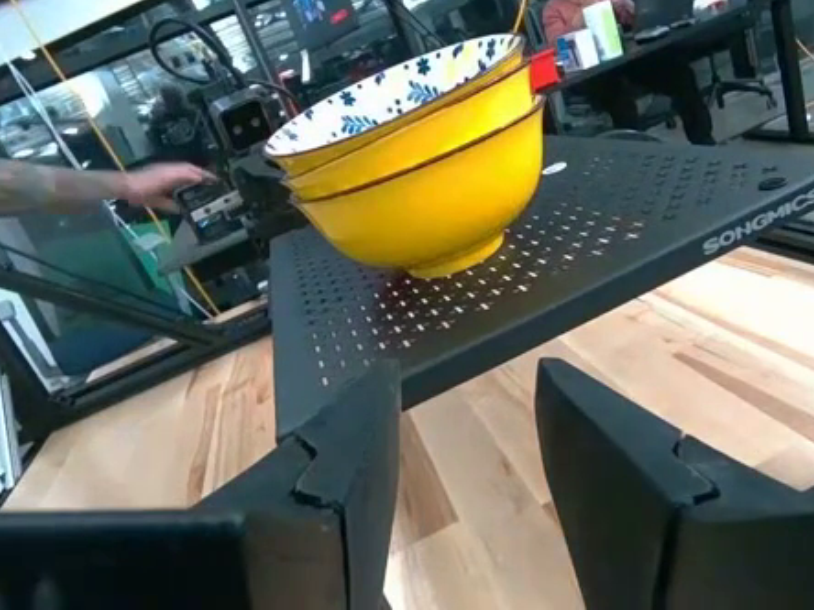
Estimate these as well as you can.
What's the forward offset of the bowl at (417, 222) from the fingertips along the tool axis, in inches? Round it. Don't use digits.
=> Five inches
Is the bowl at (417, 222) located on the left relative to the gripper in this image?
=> Yes
